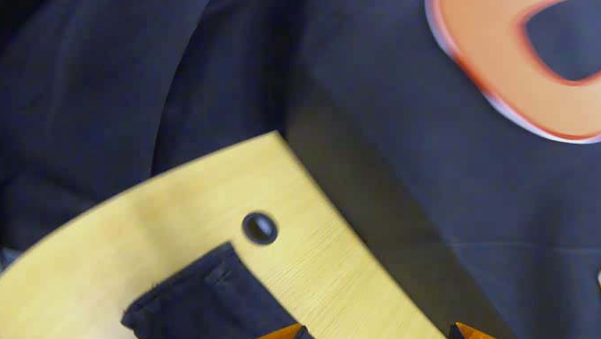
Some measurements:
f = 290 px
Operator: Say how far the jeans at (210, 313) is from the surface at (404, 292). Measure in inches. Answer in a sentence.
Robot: Measured point to point, the jeans at (210, 313) and the surface at (404, 292) are 13.6 in apart.
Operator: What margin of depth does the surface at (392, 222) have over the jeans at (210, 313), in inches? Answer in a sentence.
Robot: From the camera, the surface at (392, 222) is more distant than the jeans at (210, 313) by 3.3 in.
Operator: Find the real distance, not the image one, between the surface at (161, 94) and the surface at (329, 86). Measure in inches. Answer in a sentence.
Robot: As the crow flies, the surface at (161, 94) to the surface at (329, 86) is 14.1 in.
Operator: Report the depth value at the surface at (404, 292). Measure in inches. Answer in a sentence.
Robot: Measured from the camera, the surface at (404, 292) is 17.5 in away.
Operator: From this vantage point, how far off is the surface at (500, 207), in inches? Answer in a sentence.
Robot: From the lens, the surface at (500, 207) is about 10.0 in away.
